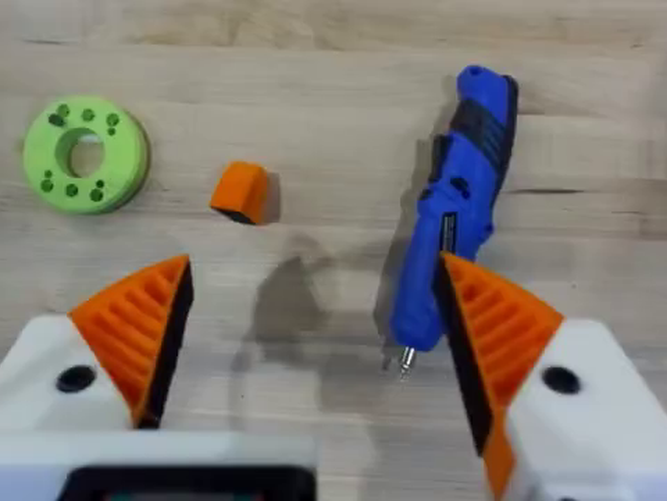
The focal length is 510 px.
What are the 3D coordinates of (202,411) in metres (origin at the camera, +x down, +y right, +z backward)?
(0.121, -0.099, -0.379)

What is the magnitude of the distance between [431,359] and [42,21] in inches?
15.88

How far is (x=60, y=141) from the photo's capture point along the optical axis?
1.206ft

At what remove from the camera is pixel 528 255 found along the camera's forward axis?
388 millimetres

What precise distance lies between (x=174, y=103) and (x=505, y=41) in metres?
0.26

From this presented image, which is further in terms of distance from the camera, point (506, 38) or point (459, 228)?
point (506, 38)

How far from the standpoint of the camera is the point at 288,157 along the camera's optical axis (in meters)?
0.39

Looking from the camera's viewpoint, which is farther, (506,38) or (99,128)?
(506,38)

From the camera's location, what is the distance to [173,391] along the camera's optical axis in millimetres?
379

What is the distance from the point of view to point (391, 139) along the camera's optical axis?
0.39 meters

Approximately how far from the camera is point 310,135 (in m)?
0.39

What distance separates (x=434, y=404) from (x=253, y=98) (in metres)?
0.27

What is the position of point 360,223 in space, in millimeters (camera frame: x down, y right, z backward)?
(-21, 20, -387)

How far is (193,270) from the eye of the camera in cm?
38.3

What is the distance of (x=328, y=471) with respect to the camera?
1.241 ft

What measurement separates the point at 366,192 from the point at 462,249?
0.283 feet

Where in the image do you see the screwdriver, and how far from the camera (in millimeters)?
(453, 230), 344 millimeters
